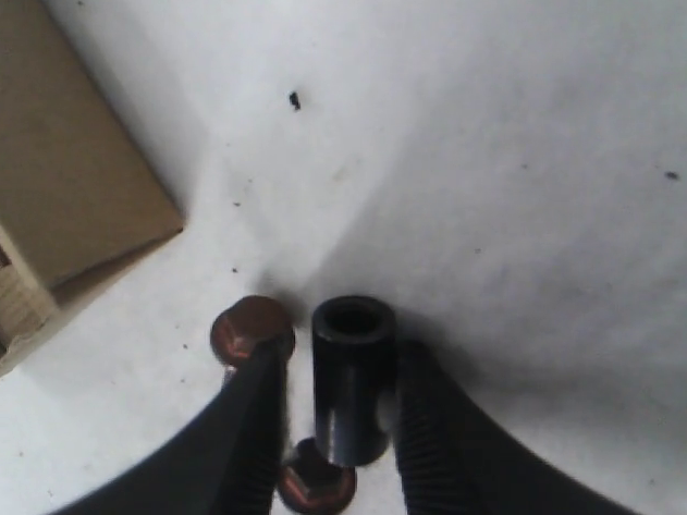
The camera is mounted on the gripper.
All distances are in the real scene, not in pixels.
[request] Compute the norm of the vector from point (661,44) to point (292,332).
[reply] 9.3 cm
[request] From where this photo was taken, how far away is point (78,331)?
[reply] 19.2 cm
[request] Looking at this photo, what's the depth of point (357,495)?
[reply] 14.9 cm
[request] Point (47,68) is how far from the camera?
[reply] 12.6 cm
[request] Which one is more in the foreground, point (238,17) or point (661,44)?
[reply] point (661,44)
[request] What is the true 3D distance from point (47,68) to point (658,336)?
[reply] 14.1 cm
